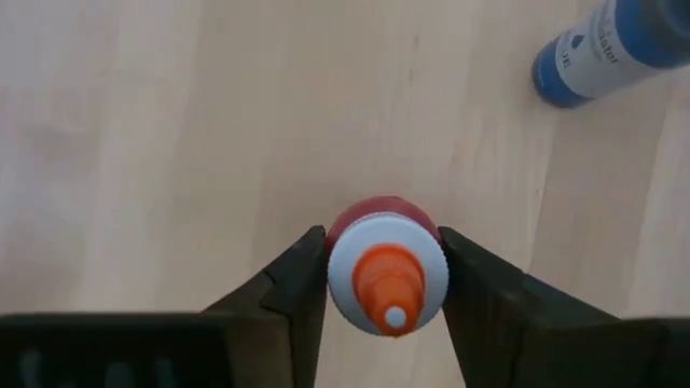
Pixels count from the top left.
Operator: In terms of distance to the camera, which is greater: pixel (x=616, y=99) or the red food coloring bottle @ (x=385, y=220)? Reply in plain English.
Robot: Pixel (x=616, y=99) is further away.
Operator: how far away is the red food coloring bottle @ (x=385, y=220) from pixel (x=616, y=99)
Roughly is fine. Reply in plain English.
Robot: I'd say 16 centimeters.
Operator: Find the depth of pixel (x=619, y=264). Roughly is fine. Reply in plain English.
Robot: It's 17 centimeters away.
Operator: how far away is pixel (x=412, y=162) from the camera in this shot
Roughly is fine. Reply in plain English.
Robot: Estimated at 18 centimeters.
